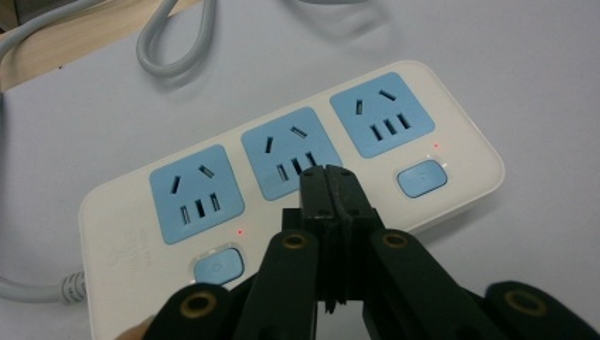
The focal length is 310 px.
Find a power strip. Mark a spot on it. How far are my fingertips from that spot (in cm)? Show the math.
Where the fingertips would meet: pixel (326, 190), depth ≈ 11.4 cm
Power strip: pixel (180, 223), depth ≈ 12.1 cm
Forward = object depth - fingertip depth = 12.1 - 11.4 = 0.7 cm
Right of the fingertips ≈ -5.7 cm
Down from the fingertips ≈ 1.3 cm
Straight-line distance = sqrt(forward^2 + right^2 + down^2) = sqrt(0.7^2 + (-5.7)^2 + 1.3^2) = 5.9 cm
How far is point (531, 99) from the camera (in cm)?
16.2
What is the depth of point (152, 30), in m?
0.20
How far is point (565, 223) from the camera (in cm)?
13.6
